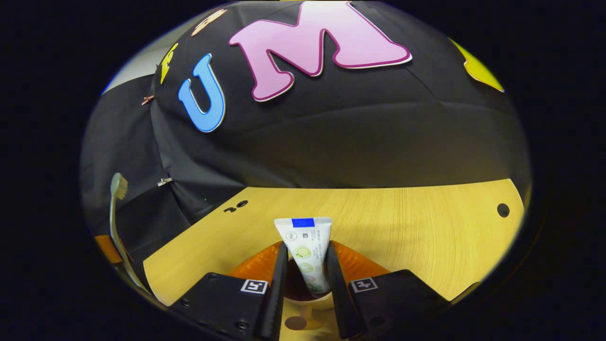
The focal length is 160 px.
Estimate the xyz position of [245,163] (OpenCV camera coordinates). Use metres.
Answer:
(-0.214, -0.046, 0.533)

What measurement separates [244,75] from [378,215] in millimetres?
498

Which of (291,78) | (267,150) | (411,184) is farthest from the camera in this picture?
(267,150)

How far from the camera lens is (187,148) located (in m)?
0.639

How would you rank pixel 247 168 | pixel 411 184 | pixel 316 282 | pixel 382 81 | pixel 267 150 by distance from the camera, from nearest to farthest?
pixel 316 282
pixel 382 81
pixel 411 184
pixel 267 150
pixel 247 168

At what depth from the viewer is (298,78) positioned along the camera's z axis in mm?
257

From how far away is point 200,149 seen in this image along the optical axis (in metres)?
0.587

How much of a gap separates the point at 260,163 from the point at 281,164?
3.53 inches

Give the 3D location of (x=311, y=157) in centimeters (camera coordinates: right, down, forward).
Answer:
(2.0, -5.1, 39.0)

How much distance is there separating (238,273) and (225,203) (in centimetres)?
67.3

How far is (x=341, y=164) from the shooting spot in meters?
0.373

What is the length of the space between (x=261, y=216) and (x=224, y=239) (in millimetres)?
149

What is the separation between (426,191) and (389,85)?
285 millimetres

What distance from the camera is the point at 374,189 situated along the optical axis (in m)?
0.385

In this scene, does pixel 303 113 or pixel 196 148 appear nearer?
pixel 303 113

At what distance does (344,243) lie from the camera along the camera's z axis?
0.841 feet

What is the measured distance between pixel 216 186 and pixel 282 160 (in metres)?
0.547

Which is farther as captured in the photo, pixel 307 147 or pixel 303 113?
pixel 307 147

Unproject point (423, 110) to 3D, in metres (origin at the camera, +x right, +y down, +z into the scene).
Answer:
(0.225, -0.137, 0.196)

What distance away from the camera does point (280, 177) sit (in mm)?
523

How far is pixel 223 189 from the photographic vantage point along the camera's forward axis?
2.483ft

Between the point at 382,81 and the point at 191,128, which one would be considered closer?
the point at 382,81

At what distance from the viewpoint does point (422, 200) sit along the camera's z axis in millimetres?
269
